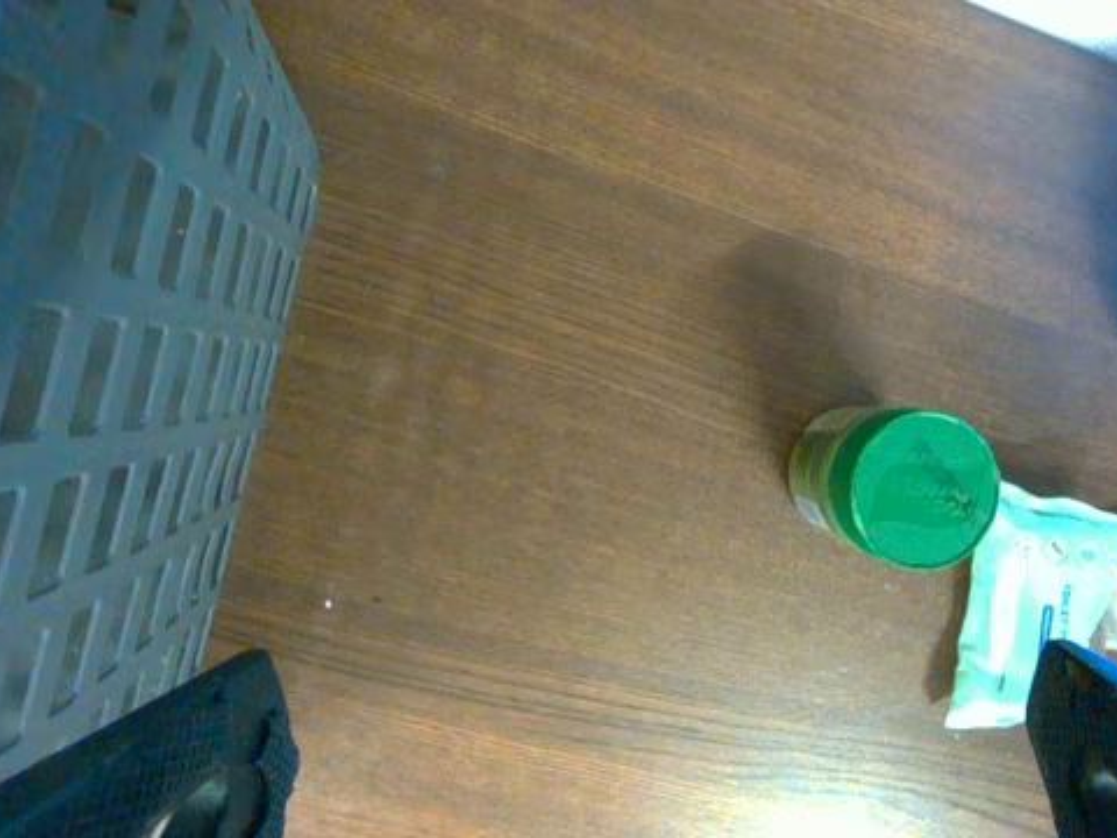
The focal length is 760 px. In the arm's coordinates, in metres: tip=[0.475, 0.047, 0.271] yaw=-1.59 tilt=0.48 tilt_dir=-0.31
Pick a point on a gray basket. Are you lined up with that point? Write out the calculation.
Gray basket: pixel (119, 159)
Spot straight below the gripper: (574, 490)
Offset right in the image ≈ -0.105 m
Offset up in the image ≈ 0.089 m
Image right, in the arm's axes = (cos(yaw), sin(yaw)) = (cos(-1.59), sin(-1.59)) = (-0.019, -1.000)
Image up, in the arm's axes = (-sin(yaw), cos(yaw)) = (1.000, -0.019)
Move = offset right × image right + offset up × image up = -0.105 × (-0.019, -1.000) + 0.089 × (1.000, -0.019) = (0.091, 0.103) m
Goal = tip + move = (0.475, 0.047) + (0.091, 0.103) = (0.566, 0.150) m
Length of the move = √(0.091² + 0.103²) = 0.137 m
Lined up (within 0.02 m)? 0.137 ≥ 0.02, so no
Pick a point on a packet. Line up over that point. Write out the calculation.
Packet: pixel (1050, 555)
Spot straight below the gripper: (574, 490)
Offset right in the image ≈ 0.239 m
Offset up in the image ≈ -0.030 m
Image right, in the arm's axes = (cos(yaw), sin(yaw)) = (cos(-1.59), sin(-1.59)) = (-0.019, -1.000)
Image up, in the arm's axes = (-sin(yaw), cos(yaw)) = (1.000, -0.019)
Move = offset right × image right + offset up × image up = 0.239 × (-0.019, -1.000) + (-0.030) × (1.000, -0.019) = (-0.035, -0.238) m
Goal = tip + move = (0.475, 0.047) + (-0.035, -0.238) = (0.440, -0.191) m
Length of the move = √((-0.035)² + (-0.238)²) = 0.241 m
Lined up before moving (within 0.02 m)? 0.241 ≥ 0.02, so no
